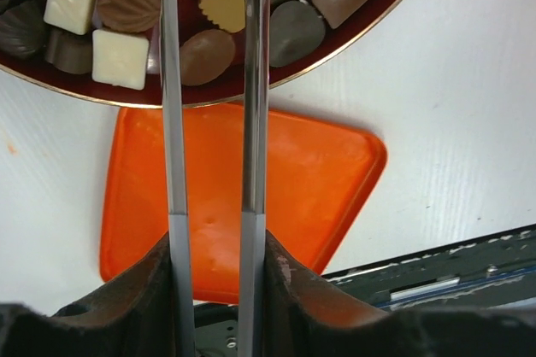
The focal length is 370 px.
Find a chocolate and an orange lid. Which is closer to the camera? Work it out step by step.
Chocolate: pixel (209, 48), depth ≈ 19.2 cm
Orange lid: pixel (327, 157), depth ≈ 25.9 cm
Compare the depths: 19.2 < 25.9
Closer: chocolate
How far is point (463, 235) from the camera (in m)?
0.333
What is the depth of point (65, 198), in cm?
26.4
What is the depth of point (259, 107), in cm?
10.8
